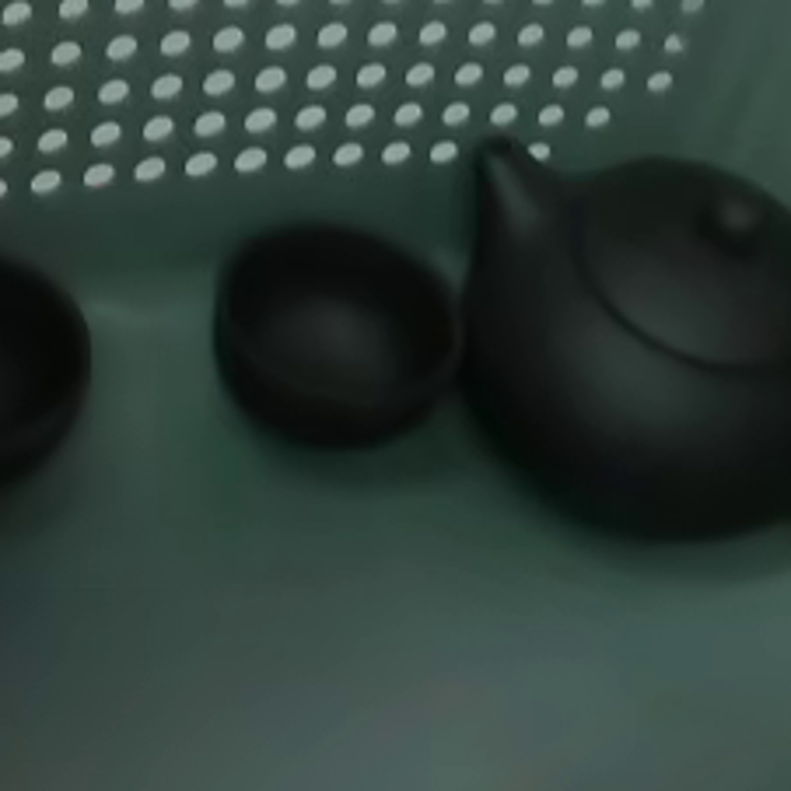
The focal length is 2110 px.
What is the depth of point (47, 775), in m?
0.35
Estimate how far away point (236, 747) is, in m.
0.36
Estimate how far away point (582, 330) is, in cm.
39.5
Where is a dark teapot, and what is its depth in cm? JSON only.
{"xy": [666, 365], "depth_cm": 39.1}
